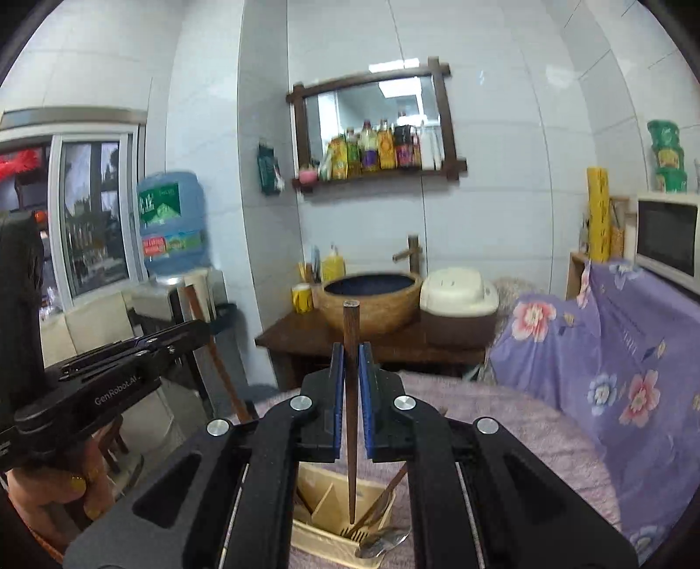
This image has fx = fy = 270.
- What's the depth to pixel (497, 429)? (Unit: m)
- Somewhere near 0.063 metres.
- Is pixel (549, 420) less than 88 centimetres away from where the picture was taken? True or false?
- True
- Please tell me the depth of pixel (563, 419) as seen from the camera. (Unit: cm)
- Around 34.5 centimetres.
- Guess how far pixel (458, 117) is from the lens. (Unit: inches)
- Roughly 36.1 inches.
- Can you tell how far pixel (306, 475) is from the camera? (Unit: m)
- 0.242 metres from the camera.
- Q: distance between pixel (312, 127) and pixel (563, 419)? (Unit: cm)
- Close to 141.9 centimetres.
